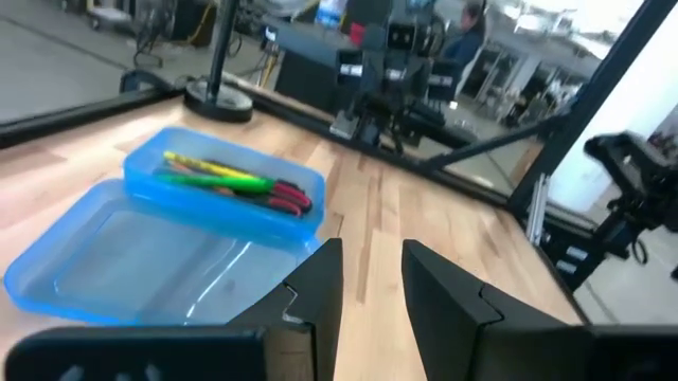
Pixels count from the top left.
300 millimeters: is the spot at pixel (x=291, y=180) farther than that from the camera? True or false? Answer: true
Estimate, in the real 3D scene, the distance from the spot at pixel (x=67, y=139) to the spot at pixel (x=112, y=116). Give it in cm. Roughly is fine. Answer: 10 centimeters
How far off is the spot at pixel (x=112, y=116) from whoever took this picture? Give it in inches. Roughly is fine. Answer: 20 inches
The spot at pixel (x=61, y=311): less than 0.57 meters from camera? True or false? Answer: true
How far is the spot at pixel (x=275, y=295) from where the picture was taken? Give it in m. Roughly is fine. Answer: 0.07 meters
